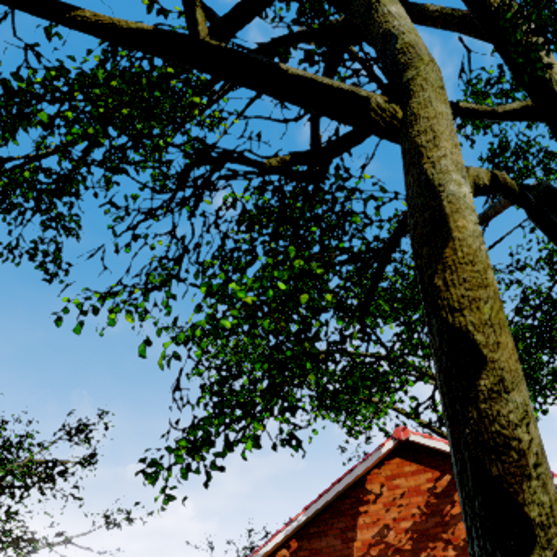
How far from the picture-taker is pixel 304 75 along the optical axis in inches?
153

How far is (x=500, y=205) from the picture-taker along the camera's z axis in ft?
38.1

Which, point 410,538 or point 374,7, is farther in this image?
point 410,538

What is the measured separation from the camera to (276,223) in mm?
8702

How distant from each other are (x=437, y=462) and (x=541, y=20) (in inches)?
347

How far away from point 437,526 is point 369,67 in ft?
30.2

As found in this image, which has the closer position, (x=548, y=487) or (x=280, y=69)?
(x=548, y=487)

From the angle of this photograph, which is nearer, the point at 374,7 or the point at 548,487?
the point at 548,487

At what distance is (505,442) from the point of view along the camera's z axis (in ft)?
6.01

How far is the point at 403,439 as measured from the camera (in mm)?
11602

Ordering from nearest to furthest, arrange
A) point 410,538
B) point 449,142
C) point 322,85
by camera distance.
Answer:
1. point 449,142
2. point 322,85
3. point 410,538

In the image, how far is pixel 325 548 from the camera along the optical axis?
11124mm

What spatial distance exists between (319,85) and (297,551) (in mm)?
10719

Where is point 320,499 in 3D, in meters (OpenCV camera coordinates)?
(1.00, 5.21, 11.54)

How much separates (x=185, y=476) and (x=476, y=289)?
3780 millimetres

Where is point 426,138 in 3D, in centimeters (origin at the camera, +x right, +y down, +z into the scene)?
(87, -78, 308)

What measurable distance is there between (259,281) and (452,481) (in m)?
6.49

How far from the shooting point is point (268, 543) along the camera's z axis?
11389mm

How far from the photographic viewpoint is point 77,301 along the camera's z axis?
9.29 meters

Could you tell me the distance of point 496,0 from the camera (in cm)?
847

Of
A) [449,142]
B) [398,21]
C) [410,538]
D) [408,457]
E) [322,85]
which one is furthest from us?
[408,457]

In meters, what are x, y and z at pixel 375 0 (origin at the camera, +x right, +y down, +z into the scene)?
(0.79, -2.10, 4.36)

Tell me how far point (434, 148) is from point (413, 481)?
10.2 m
